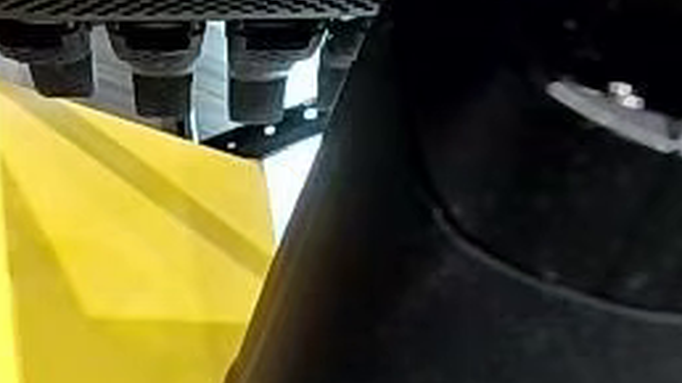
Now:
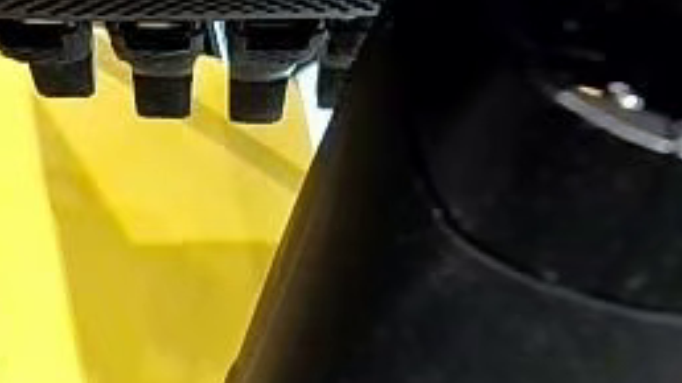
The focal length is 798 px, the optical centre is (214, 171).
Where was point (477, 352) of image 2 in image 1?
on the gripper
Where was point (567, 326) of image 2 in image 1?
on the gripper
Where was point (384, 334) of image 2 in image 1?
on the gripper
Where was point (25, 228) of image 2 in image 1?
out of view
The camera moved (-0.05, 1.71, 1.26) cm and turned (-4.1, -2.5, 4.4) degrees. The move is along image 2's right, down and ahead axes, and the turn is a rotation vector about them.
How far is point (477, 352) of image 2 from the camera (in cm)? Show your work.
Match in image 1: it moves with the camera, so can't triangulate
Depth by eye ≈ 6.6 cm
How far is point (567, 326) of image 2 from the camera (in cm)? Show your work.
Match in image 1: it moves with the camera, so can't triangulate
Depth by eye ≈ 6.4 cm
